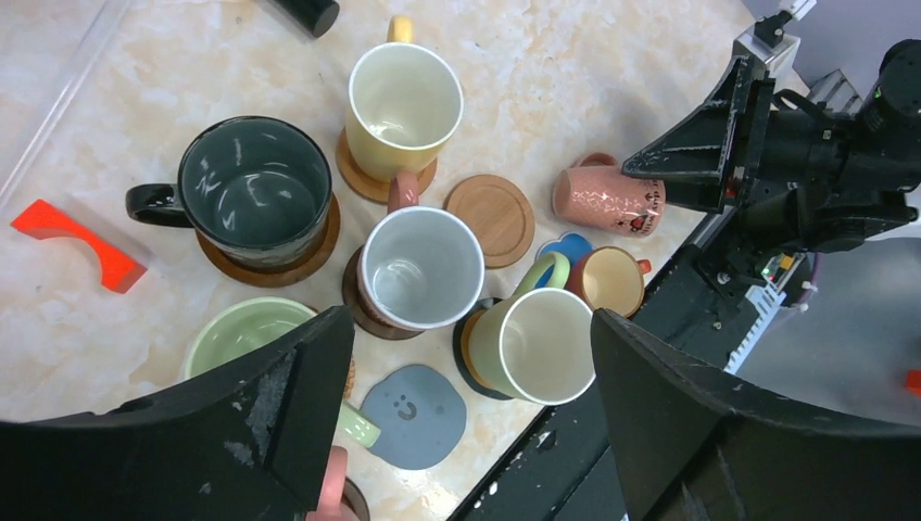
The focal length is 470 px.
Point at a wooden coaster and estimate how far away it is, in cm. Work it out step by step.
Position in the image: (488, 201)
Edge pixels: (468, 178), (522, 255)
Size in the image = √((522 - 468)² + (255 - 178)²) = 94 px
True size ≈ 8.9 cm
Depth = focal length · true size / size in the image = 470 · 8.9 / 94 = 44.5 cm
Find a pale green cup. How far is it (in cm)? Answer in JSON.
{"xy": [231, 326], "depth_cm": 29.0}
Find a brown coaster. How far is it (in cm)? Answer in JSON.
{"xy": [373, 189], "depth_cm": 40.8}
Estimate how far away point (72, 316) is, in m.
0.330
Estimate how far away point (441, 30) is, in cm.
46.8
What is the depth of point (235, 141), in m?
0.312
